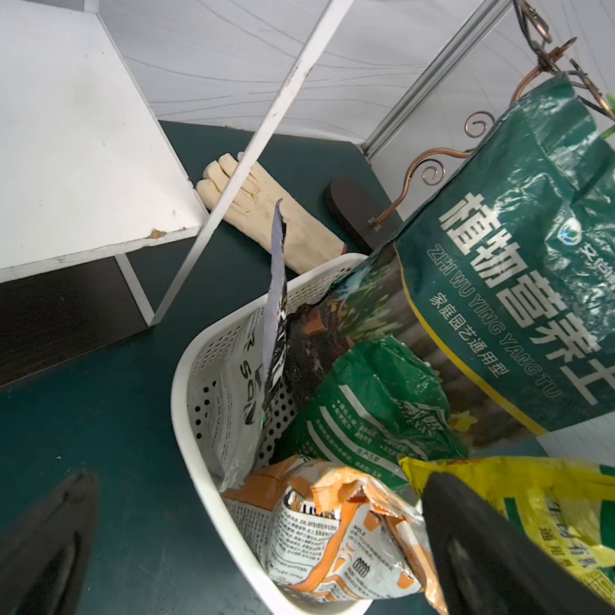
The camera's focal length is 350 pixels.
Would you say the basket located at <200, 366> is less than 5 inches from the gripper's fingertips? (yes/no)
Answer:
No.
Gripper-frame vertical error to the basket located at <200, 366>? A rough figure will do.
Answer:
Move 10 centimeters down.
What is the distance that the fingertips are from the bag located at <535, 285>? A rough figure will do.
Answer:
Around 25 centimeters, I'd say.
